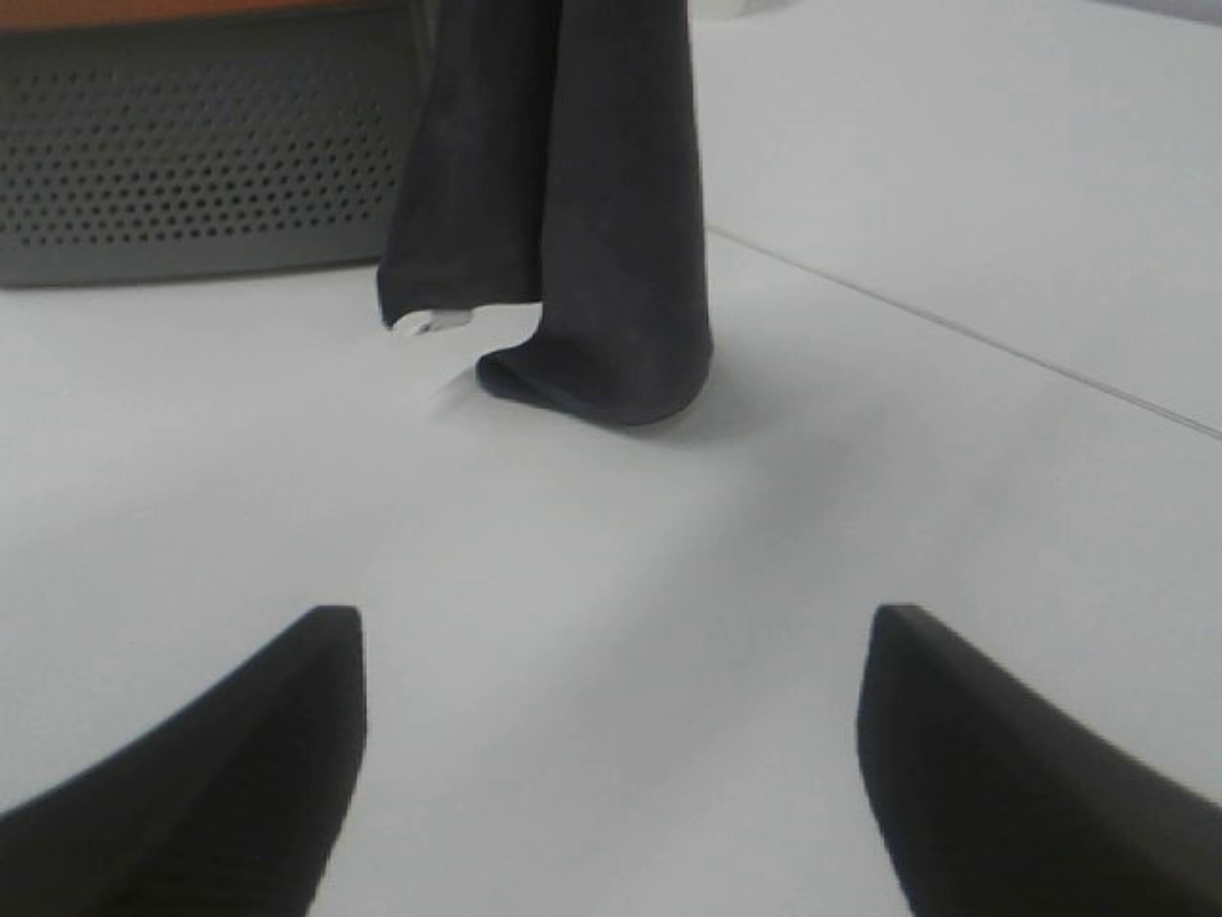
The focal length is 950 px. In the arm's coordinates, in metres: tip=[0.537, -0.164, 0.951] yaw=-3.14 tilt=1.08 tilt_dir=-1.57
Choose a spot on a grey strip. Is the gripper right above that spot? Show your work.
Grey strip: pixel (821, 276)
Spot straight below the gripper: below the image
Gap right in the image ≈ 0.110 m
Gap up in the image ≈ 0.307 m
Image right, in the arm's axes = (cos(yaw), sin(yaw)) = (cos(-3.14), sin(-3.14)) = (-1.000, -0.002)
Image up, in the arm's axes = (-sin(yaw), cos(yaw)) = (0.002, -1.000)
Move = gap right * image right + gap up * image up = 0.110 * (-1.000, -0.002) + 0.307 * (0.002, -1.000) = (-0.109, -0.307) m
Target = tip + move = (0.537, -0.164) + (-0.109, -0.307) = (0.428, -0.471) m
Length of the move = sqrt((-0.109)^2 + (-0.307)^2) = 0.326 m
Lined up (within 0.02 m)? 0.326 >= 0.02, so no
